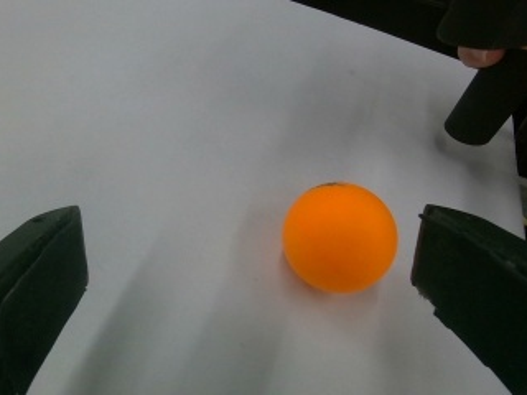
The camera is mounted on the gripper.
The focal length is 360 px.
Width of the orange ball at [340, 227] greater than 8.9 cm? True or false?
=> false
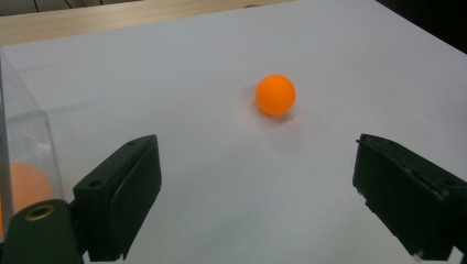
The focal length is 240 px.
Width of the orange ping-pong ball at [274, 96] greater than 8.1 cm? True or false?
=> false
